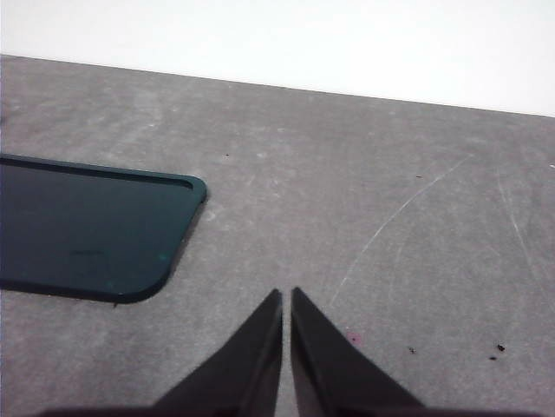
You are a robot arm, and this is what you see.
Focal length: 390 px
Please determine whether point (458, 220) is closer to the camera than point (425, 287).

No

Next: point (264, 256) or point (249, 31), which is closer to the camera?

Point (264, 256)

Please compute the straight-line distance between point (316, 244) and point (264, 256). Report lengths in centimeters.

4.8 centimeters

What's the depth to point (416, 69)? Report lengths in centimeters.

66.2 centimeters

What's the distance to point (56, 329) from the camera position? Report lengths in centimeters.

24.0 centimeters

For this image, determine the depth of point (316, 244). Report lengths in centimeters.

33.3 centimeters

How far is point (56, 329) from point (249, 31)? Report lengths in centimeters.

55.8 centimeters

